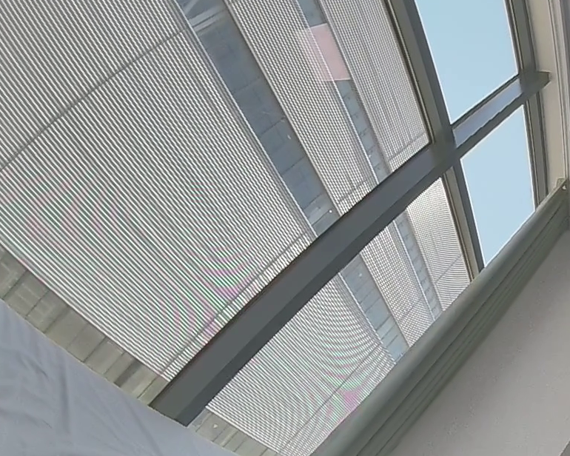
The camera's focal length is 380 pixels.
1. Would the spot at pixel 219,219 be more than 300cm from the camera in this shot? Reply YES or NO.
NO
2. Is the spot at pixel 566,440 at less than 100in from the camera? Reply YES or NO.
YES
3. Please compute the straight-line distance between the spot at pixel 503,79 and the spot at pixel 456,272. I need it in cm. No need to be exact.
117cm
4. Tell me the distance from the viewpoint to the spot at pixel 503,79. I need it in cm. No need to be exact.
196cm
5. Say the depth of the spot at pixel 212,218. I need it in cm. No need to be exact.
135cm
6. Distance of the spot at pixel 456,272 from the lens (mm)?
2063mm
